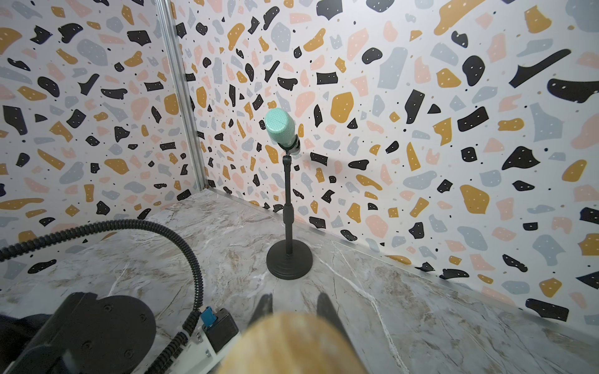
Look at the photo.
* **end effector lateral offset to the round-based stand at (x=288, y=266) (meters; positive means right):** -0.019
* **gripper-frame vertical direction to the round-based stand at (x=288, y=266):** down
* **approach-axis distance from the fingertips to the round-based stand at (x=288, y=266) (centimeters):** 29.6
